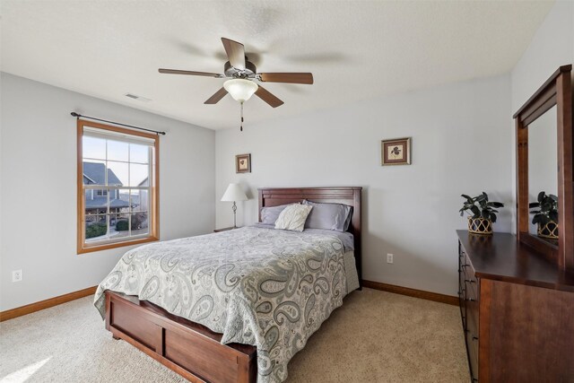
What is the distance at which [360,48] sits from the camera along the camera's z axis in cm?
211

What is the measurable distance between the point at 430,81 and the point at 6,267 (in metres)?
4.82

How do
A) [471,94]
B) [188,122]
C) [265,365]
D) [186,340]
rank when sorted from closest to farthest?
[265,365], [186,340], [471,94], [188,122]

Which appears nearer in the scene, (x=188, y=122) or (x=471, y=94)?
(x=471, y=94)

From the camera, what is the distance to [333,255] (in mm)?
2521

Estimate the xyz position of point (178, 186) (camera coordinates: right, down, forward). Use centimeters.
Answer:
(-183, -9, 423)

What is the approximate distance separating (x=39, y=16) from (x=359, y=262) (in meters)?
3.69

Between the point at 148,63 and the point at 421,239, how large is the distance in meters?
3.41

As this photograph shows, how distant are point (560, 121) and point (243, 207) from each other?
155 inches

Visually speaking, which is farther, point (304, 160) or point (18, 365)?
point (304, 160)

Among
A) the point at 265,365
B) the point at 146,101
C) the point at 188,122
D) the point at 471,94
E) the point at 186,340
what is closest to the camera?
the point at 265,365

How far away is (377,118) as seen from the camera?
127 inches

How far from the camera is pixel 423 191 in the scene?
2938mm

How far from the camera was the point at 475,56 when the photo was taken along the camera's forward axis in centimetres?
222

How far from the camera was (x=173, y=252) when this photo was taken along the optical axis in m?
2.06

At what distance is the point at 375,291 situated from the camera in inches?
124

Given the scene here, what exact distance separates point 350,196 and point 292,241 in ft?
3.91

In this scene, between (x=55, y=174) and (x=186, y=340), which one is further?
(x=55, y=174)

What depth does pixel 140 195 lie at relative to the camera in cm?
382

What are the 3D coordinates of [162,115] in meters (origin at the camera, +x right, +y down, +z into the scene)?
(-1.95, -1.20, 3.95)

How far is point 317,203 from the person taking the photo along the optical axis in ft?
11.5

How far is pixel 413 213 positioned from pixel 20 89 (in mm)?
4494

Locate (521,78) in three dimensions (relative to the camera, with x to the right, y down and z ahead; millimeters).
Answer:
(2086, -1005, 2238)
